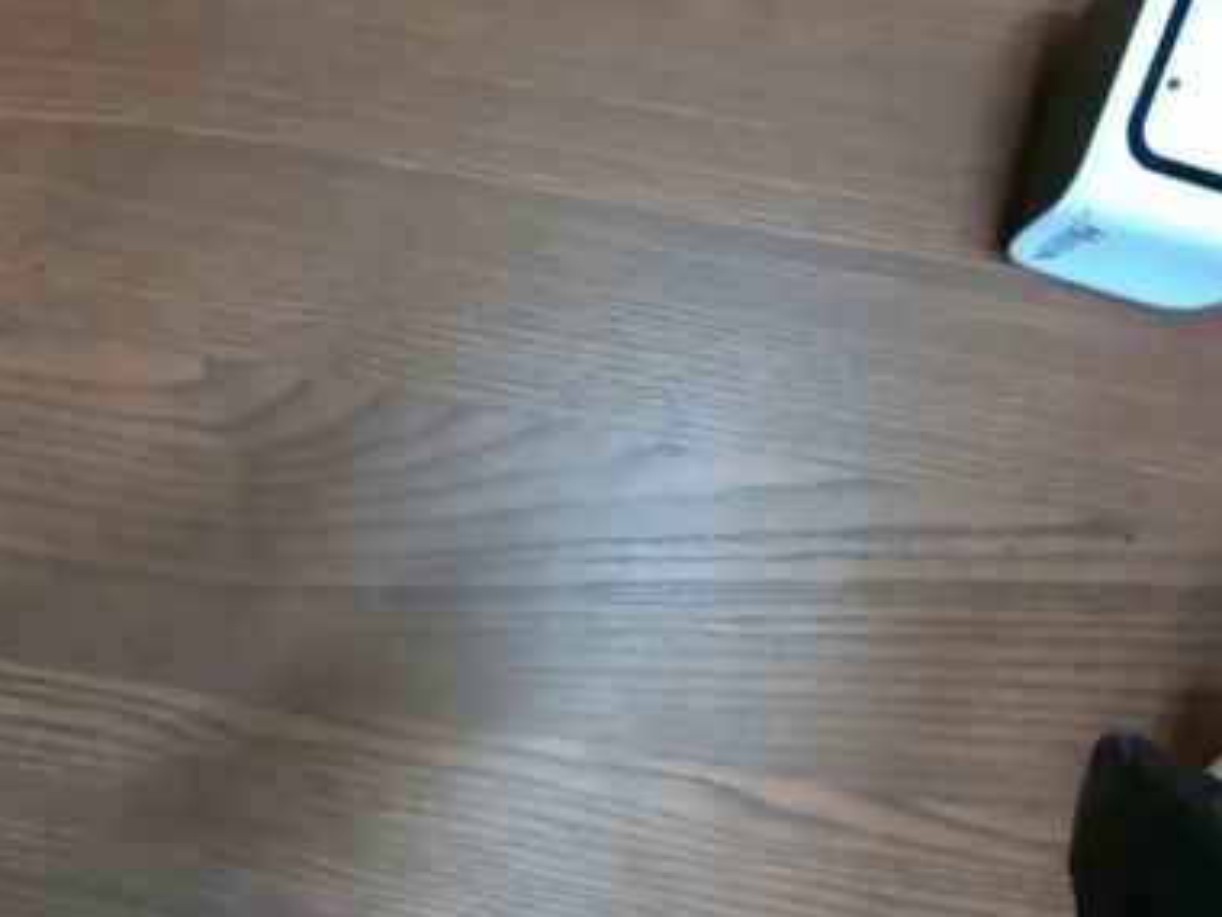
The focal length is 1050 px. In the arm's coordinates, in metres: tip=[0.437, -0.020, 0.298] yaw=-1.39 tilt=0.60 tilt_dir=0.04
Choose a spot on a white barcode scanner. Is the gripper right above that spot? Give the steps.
White barcode scanner: at (1220, 69)
Where the gripper would land: (430, 621)
Error right in the picture: about 0.271 m
Error up in the picture: about 0.194 m
Picture right, in the arm's axes = (cos(yaw), sin(yaw)) = (cos(-1.39), sin(-1.39)) = (0.180, -0.984)
Picture up, in the arm's axes = (-sin(yaw), cos(yaw)) = (0.984, 0.180)
Move = error right * picture right + error up * picture up = 0.271 * (0.180, -0.984) + 0.194 * (0.984, 0.180) = (0.240, -0.232) m
Target = tip + move = (0.437, -0.020) + (0.240, -0.232) = (0.677, -0.252) m
Length of the move = sqrt(0.240^2 + (-0.232)^2) = 0.334 m
Lined up (within 0.02 m)? 0.334 >= 0.02, so no
